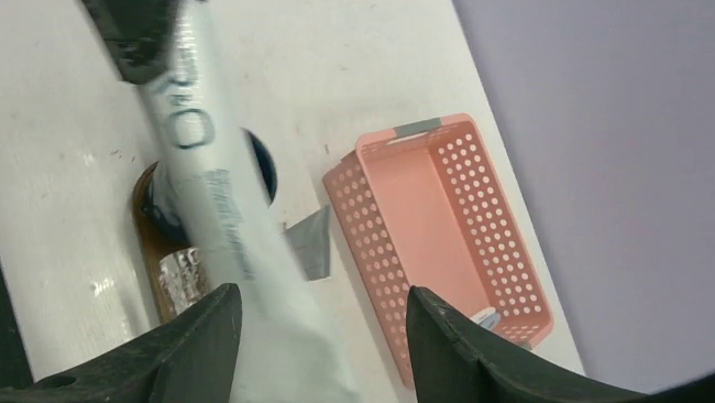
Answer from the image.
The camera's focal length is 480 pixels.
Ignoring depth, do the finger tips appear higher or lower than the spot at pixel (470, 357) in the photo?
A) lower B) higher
B)
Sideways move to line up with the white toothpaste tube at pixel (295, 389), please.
Left 0.4 inches
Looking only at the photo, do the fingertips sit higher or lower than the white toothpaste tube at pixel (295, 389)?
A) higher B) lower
A)
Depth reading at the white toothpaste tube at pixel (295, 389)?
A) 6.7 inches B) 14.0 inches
A)
